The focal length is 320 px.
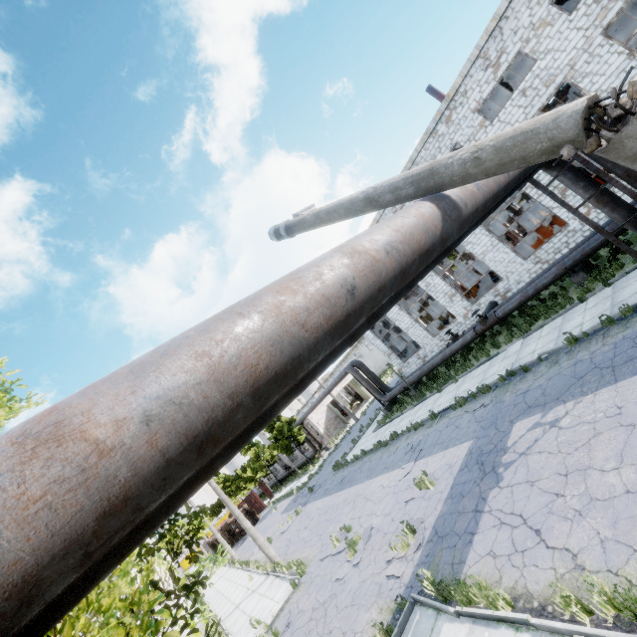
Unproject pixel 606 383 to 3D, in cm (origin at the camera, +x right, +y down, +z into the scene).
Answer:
(709, 160, 784)

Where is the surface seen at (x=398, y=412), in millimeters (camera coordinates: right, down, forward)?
(6148, 7217, 24438)

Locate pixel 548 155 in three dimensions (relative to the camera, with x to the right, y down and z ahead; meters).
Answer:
(1.88, -1.33, 2.61)

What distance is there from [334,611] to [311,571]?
4.57 m

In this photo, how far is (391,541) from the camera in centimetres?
968

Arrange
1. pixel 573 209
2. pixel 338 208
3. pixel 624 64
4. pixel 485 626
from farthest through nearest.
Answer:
pixel 624 64 > pixel 573 209 > pixel 485 626 > pixel 338 208

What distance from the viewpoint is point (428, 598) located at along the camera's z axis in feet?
23.2

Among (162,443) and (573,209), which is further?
(573,209)

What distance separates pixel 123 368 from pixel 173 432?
1.21 feet

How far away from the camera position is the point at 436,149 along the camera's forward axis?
19391 mm

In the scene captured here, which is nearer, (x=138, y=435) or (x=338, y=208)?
(x=138, y=435)

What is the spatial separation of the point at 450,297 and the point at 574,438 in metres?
17.2

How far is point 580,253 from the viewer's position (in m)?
13.8

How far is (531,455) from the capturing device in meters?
8.01

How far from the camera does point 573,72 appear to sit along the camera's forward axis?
14.4 metres

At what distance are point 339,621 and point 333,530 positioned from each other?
6.54 m

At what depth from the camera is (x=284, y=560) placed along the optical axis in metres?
18.3

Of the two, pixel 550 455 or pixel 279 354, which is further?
pixel 550 455

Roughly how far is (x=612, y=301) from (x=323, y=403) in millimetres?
38718

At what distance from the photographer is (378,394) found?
27047 millimetres

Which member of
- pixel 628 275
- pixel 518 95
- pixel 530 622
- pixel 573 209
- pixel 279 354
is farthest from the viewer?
pixel 518 95

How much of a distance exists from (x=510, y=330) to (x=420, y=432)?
7.15 m

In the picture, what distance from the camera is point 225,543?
31.4 m
